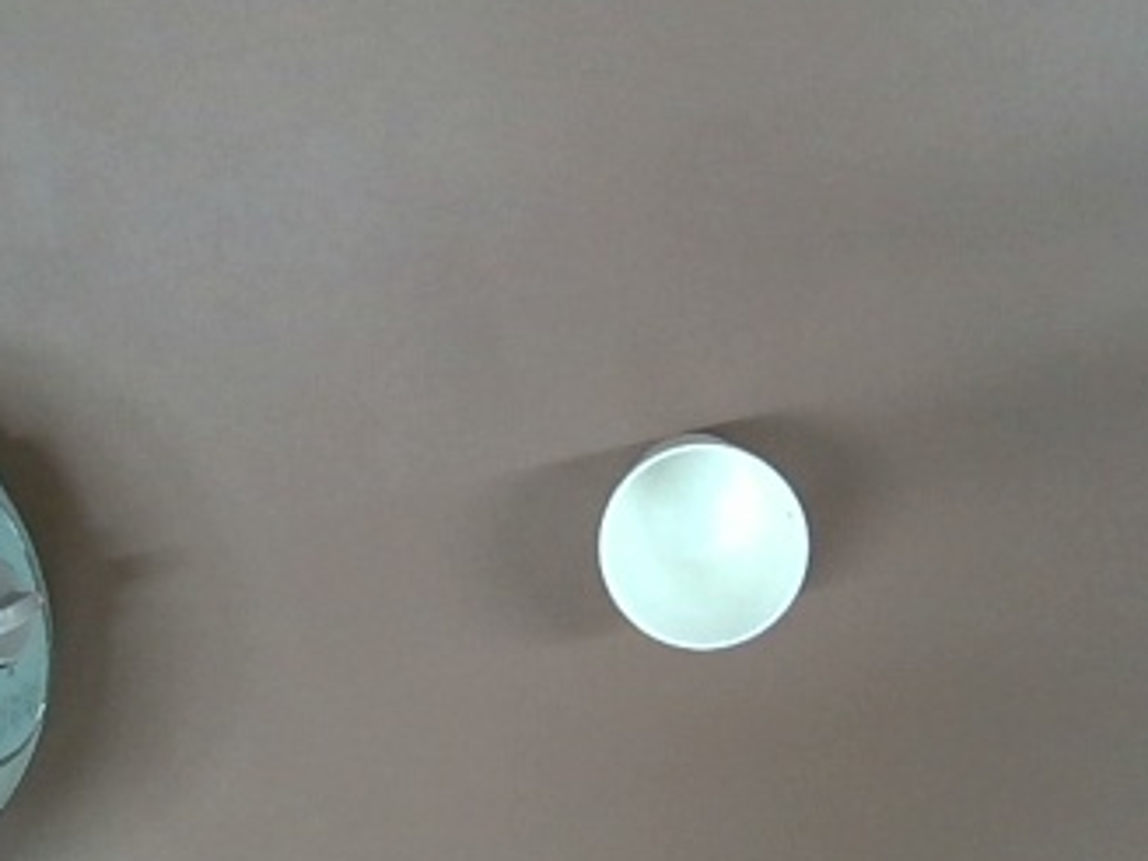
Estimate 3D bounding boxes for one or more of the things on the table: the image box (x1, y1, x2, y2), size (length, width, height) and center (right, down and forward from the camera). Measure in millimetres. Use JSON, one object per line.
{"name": "white cup", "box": [598, 434, 808, 651], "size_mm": [79, 77, 47], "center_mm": [52, 45, 557]}

